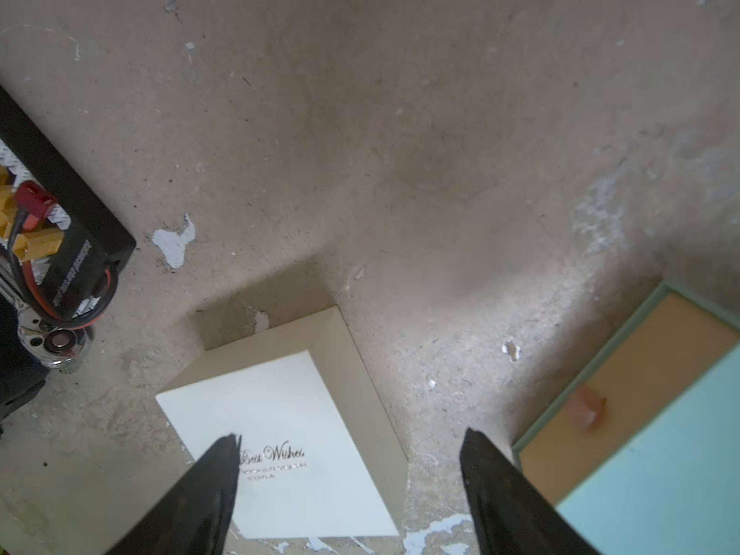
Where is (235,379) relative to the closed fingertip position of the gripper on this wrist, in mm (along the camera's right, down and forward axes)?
(-51, -10, 32)

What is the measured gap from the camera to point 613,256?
0.117 meters

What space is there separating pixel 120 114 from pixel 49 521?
1.409ft

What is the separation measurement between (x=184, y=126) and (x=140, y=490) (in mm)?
277

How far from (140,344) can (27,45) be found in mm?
153

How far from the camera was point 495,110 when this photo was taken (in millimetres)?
109

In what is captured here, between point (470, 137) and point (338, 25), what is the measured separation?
60 mm

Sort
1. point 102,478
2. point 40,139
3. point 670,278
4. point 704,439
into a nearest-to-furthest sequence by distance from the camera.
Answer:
point 704,439 → point 670,278 → point 40,139 → point 102,478

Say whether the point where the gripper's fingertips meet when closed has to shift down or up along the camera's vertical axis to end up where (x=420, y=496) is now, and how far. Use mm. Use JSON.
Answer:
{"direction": "down", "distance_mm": 64}

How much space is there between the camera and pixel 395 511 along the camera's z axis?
0.139 m

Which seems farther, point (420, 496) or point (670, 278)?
point (420, 496)

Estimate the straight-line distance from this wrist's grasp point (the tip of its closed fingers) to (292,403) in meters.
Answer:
0.039

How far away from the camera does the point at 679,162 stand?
0.104 meters

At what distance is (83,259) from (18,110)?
7.7 cm

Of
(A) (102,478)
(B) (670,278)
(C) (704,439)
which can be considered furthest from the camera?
(A) (102,478)

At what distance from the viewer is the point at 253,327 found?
163 mm

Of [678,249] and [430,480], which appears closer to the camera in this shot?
[678,249]

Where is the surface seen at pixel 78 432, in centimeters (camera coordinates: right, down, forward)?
(-24.1, 11.9, 24.0)

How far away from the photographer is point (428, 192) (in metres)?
0.122

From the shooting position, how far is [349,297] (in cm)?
14.4

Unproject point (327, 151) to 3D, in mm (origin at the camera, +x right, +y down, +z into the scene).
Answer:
(-18, -47, 125)

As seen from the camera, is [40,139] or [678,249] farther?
[40,139]

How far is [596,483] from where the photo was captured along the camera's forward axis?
107 mm

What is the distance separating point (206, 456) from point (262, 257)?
3.44 inches

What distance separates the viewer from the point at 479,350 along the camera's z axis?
0.140 meters

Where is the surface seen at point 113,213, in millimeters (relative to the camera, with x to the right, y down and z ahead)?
(-138, -32, 157)

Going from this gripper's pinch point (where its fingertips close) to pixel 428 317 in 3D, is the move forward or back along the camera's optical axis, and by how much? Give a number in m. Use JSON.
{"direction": "forward", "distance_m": 0.044}
